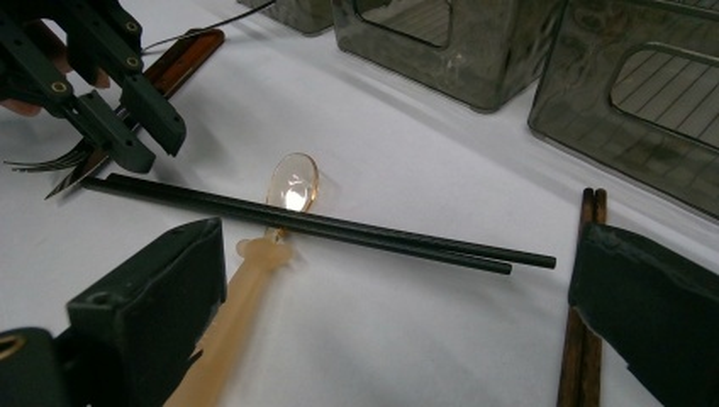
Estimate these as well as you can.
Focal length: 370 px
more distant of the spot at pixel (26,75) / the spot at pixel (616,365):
The spot at pixel (26,75)
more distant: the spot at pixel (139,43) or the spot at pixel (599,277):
The spot at pixel (139,43)
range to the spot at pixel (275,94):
26.5 cm
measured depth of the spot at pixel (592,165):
18.6 cm
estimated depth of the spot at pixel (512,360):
13.1 cm
